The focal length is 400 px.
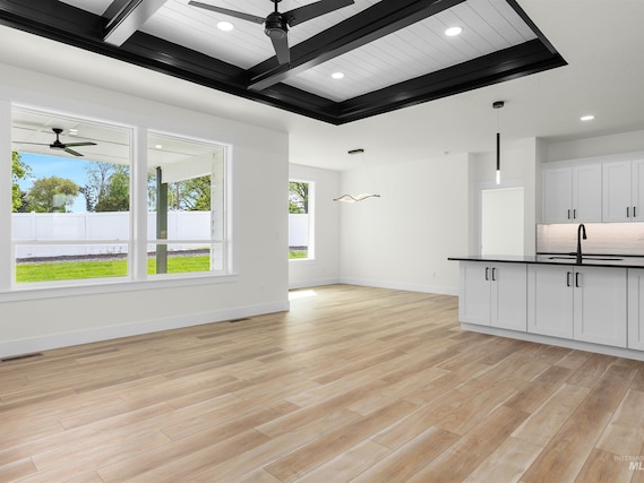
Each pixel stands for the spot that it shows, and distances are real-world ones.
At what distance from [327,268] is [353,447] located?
25.1 ft

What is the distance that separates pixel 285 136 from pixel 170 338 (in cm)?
356

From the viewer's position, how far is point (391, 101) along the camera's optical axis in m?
5.08

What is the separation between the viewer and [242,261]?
582cm

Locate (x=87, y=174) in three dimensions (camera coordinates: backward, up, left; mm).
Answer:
(-4475, 770, 2705)

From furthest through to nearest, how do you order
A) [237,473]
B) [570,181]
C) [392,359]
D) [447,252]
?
[447,252] → [570,181] → [392,359] → [237,473]

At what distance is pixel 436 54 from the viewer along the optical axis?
4.14 metres

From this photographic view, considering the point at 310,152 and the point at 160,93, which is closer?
the point at 160,93

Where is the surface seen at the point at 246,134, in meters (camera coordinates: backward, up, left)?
(-5.84, 1.59, 1.13)

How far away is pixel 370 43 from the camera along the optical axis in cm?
389

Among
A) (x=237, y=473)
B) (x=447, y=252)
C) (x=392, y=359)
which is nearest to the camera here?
(x=237, y=473)

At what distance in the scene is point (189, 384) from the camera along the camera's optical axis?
315cm

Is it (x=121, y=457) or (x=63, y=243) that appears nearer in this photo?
(x=121, y=457)

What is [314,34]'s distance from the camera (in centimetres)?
371

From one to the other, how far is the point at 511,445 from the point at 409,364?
1.42m

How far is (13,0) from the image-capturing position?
295 cm

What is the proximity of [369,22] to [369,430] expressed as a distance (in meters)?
3.10

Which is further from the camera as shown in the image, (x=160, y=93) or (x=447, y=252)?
(x=447, y=252)

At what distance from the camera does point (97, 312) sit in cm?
437

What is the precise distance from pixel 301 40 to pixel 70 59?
2.19 m

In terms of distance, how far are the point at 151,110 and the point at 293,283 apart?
515cm

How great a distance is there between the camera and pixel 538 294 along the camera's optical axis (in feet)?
14.7

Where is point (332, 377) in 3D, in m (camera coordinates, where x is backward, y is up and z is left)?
(-3.34, -1.14, -0.08)
